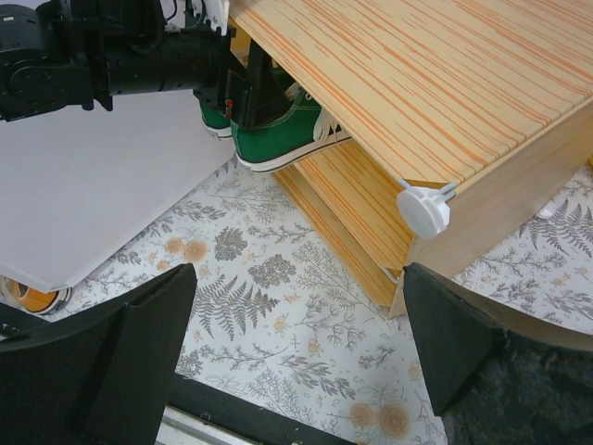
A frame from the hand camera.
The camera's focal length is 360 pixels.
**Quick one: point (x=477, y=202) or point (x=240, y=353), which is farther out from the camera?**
Point (x=240, y=353).

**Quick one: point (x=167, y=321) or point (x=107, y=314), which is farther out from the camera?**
Point (x=167, y=321).

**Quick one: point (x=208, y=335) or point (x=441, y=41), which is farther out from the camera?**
Point (x=208, y=335).

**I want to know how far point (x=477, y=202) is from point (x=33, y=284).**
59.4 cm.

